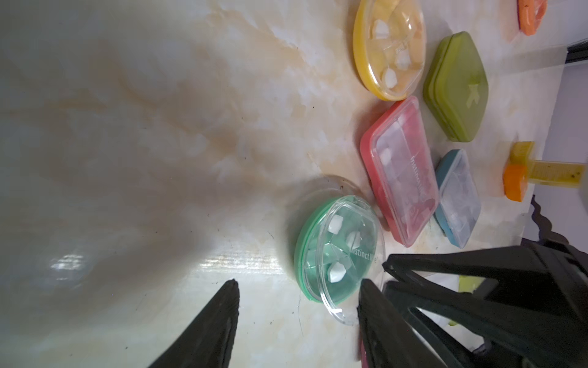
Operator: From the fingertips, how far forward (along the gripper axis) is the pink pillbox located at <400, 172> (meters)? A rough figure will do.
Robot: Around 0.08 meters to go.
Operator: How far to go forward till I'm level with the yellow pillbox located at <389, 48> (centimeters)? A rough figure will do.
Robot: Looks like 11 centimeters.
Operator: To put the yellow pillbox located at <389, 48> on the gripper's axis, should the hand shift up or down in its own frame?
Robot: It's up in the gripper's frame.
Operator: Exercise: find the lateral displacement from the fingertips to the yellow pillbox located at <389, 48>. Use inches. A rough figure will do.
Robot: Estimate: 3 inches right.
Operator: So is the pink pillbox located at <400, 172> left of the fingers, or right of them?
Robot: Confirmed: right.
